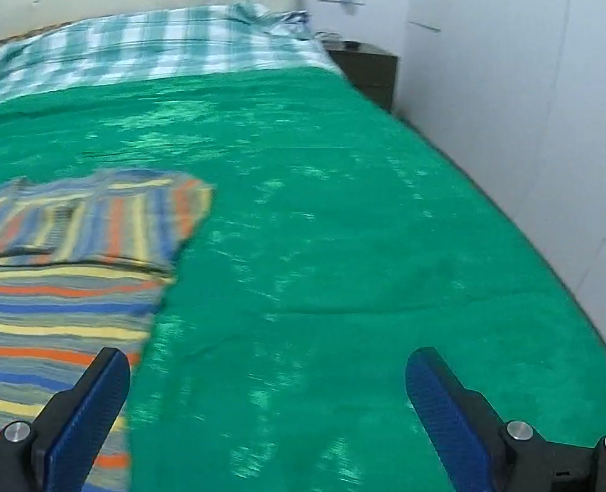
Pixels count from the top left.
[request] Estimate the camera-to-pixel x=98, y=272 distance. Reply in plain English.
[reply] Depth: 0.322m.
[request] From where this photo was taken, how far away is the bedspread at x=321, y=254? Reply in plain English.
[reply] The depth is 0.371m.
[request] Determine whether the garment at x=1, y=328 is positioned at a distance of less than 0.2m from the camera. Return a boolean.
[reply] false
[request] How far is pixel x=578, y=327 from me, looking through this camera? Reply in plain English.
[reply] It's 0.302m away.
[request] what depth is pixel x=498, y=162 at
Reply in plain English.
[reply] About 1.392m.
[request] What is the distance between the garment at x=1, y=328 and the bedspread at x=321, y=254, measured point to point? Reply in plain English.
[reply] I'd say 0.314m.
